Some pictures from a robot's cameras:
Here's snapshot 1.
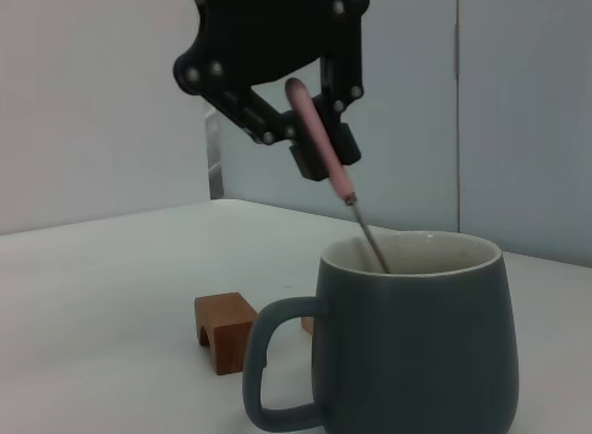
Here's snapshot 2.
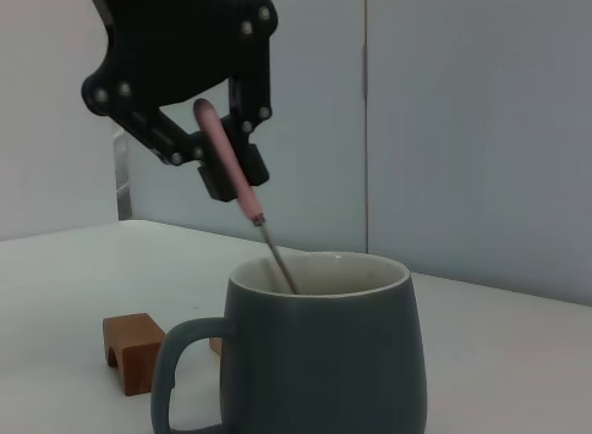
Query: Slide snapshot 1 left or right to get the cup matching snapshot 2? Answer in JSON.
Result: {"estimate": "left"}
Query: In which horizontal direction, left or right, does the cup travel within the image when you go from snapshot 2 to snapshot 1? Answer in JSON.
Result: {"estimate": "right"}
